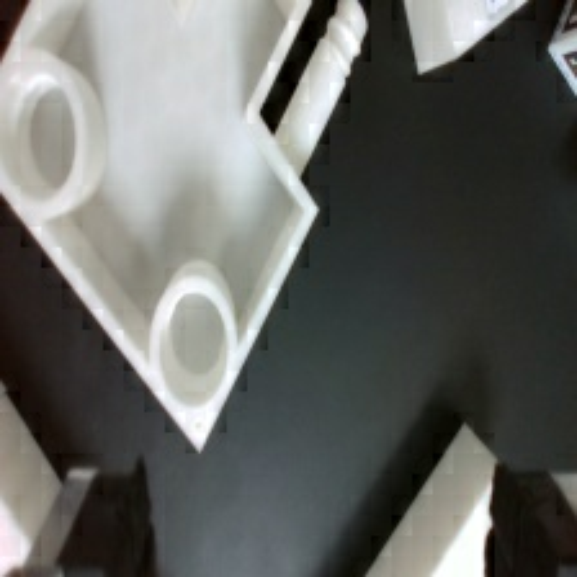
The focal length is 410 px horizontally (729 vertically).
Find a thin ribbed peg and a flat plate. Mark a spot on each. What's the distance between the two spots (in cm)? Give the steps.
Thin ribbed peg: at (315, 91), depth ~ 16.4 cm
Flat plate: at (155, 207), depth ~ 17.4 cm
Gap across the image ~ 7.2 cm
Depth gap = 17.4 - 16.4 = 1.0 cm
Distance = sqrt(gap across the image**2 + depth gap**2) = sqrt(7.2**2 + 1.0**2) = 7.3 cm
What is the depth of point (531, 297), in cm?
21.0
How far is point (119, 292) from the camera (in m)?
0.170
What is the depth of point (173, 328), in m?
0.179
